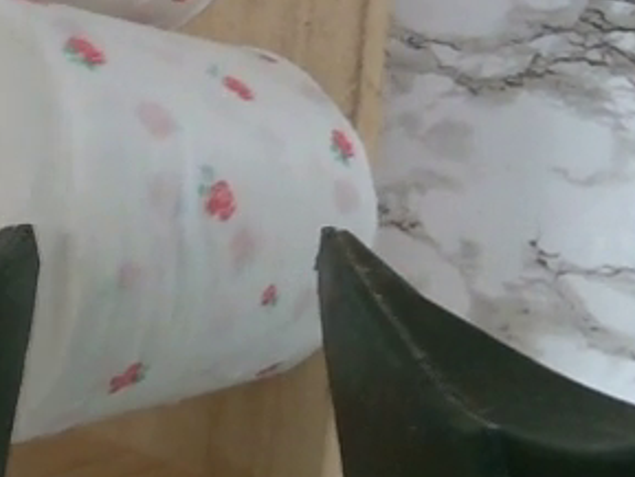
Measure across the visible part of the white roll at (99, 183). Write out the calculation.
Physical span ≈ 9.3 cm
Edge pixels: (39, 434), (138, 26)
Apparent span = √((138 - 39)² + (434 - 26)²) = 420 px
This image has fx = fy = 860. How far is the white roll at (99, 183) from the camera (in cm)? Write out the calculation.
Distance from the camera = focal length × physical span / apparent span = 860 × 9.3 / 420 = 19.0 cm
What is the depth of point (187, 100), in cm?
19.6
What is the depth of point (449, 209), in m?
0.47
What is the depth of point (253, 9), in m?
0.29
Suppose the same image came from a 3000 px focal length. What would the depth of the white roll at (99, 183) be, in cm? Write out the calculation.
Distance from the camera = focal length × physical span / apparent span = 3000 × 9.3 / 420 = 66.4 cm
